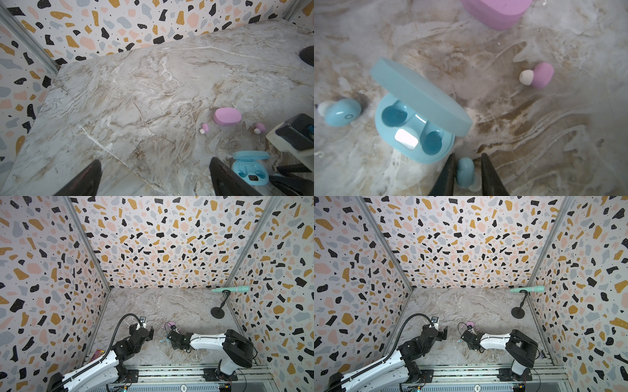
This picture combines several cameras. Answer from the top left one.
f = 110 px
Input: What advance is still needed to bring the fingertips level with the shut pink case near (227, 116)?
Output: The shut pink case near (227, 116): 165 mm.
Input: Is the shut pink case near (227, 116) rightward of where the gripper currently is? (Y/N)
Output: Y
